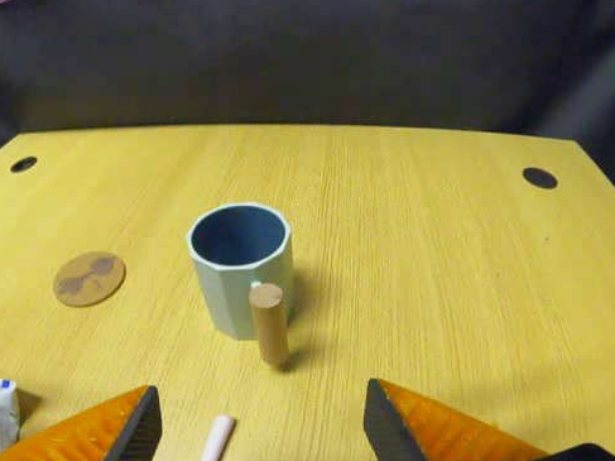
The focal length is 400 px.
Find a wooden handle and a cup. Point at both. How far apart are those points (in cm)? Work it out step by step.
Wooden handle: pixel (267, 293), depth ≈ 25.1 cm
Cup: pixel (239, 236), depth ≈ 35.3 cm
Offset in the image plane ≈ 4.2 cm
Depth offset = 35.3 - 25.1 = 10.2 cm
Total distance = √(offset in the image plane² + depth offset²) = √(4.2² + 10.2²) = 11.0 cm
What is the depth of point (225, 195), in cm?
51.9
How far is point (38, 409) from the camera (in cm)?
27.8
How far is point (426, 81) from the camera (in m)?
0.565
